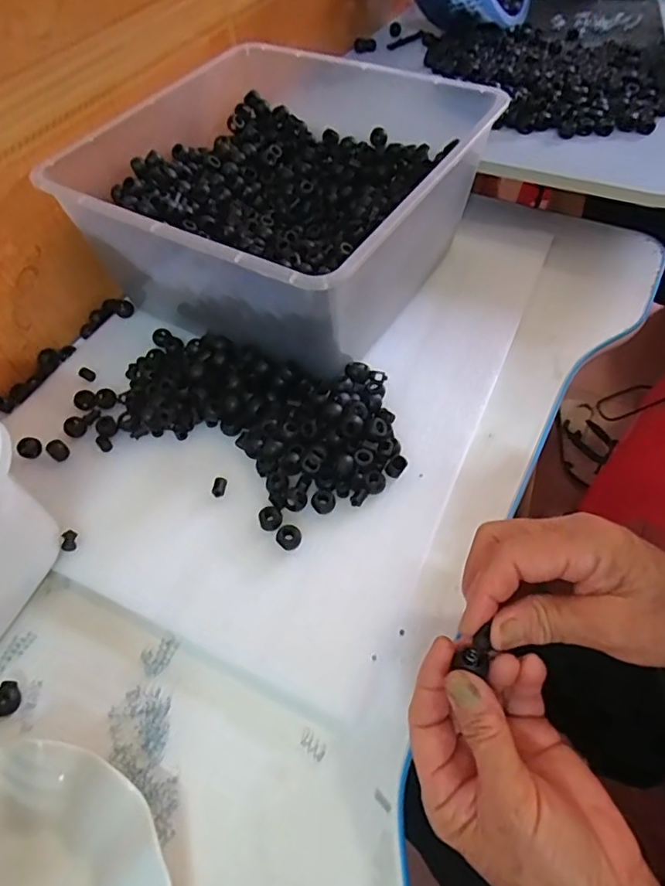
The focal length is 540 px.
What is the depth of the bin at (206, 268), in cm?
50.9
